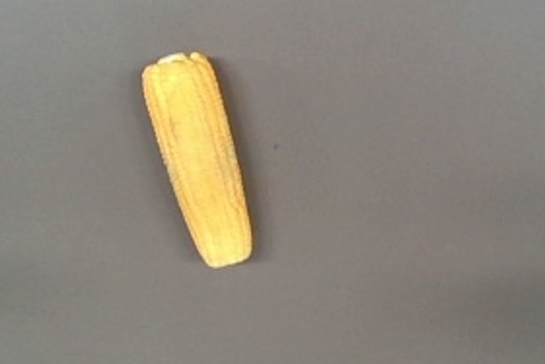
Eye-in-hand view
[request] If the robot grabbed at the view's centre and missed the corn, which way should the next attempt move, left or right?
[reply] left
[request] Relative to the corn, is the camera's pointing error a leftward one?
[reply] no
